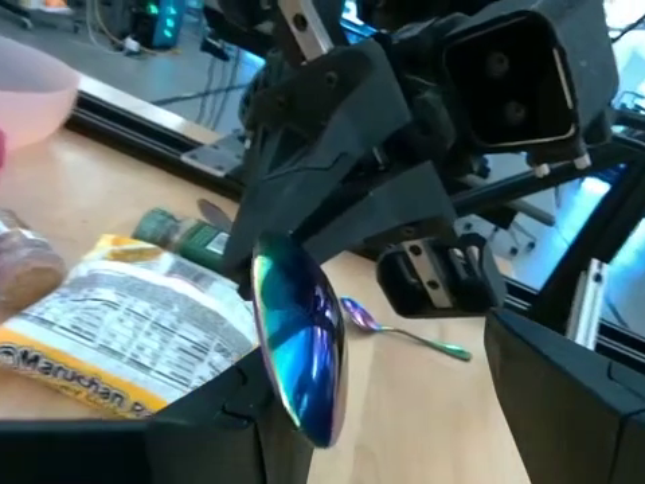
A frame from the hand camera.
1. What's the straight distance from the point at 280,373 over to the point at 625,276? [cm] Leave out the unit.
429.1
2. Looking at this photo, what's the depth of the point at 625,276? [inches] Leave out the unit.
136.7
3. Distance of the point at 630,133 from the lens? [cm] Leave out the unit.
37.9
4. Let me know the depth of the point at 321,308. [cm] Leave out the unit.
8.8
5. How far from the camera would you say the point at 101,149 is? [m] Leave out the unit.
0.487
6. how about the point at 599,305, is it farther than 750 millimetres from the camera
no
